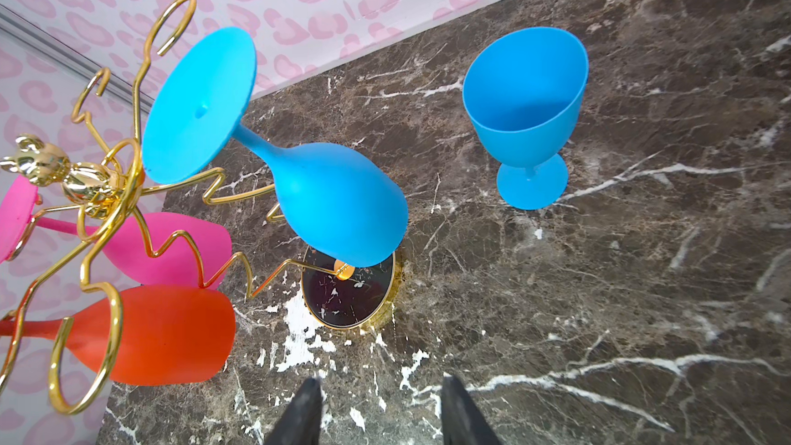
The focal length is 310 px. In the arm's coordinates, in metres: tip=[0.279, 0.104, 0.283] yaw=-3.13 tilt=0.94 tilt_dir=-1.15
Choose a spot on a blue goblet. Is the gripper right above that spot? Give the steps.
Blue goblet: at (525, 80)
Spot straight below the gripper: (501, 360)
Error right in the image ≈ 0.068 m
Error up in the image ≈ 0.217 m
Image right, in the arm's axes = (cos(yaw), sin(yaw)) = (cos(-3.13), sin(-3.13)) = (-1.000, -0.012)
Image up, in the arm's axes = (-sin(yaw), cos(yaw)) = (0.012, -1.000)
Move = error right · image right + error up · image up = 0.068 · (-1.000, -0.012) + 0.217 · (0.012, -1.000) = (-0.065, -0.218) m
Target = tip + move = (0.279, 0.104) + (-0.065, -0.218) = (0.214, -0.114) m
Distance to move = √((-0.065)² + (-0.218)²) = 0.227 m
Lined up (within 0.02 m)? 0.227 ≥ 0.02, so no
